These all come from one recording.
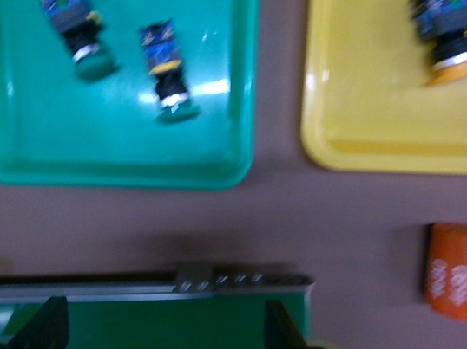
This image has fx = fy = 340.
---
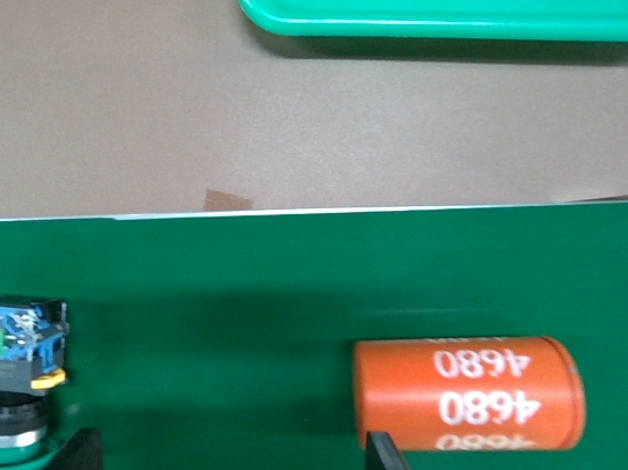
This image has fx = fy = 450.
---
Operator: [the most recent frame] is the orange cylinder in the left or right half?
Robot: Right.
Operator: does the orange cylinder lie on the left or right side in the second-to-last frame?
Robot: Right.
